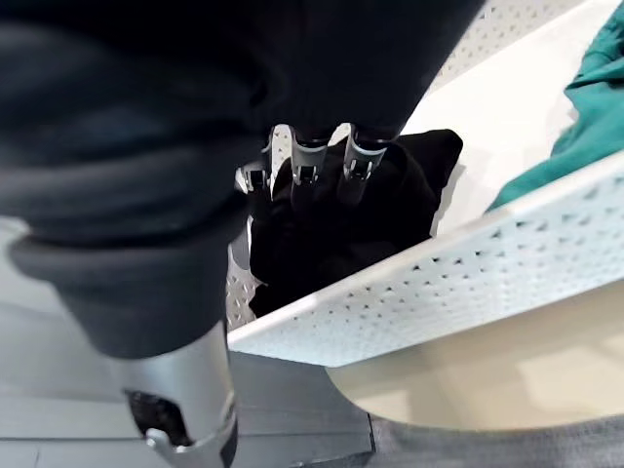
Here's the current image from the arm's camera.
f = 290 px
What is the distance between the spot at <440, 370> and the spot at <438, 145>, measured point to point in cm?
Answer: 18.0
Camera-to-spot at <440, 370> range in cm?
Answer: 21.5
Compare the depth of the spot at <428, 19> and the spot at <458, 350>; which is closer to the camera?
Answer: spot at <428, 19>
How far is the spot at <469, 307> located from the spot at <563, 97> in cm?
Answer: 19.8
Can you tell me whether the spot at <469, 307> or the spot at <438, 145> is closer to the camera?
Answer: spot at <469, 307>
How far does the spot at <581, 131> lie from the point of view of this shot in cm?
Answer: 16.9
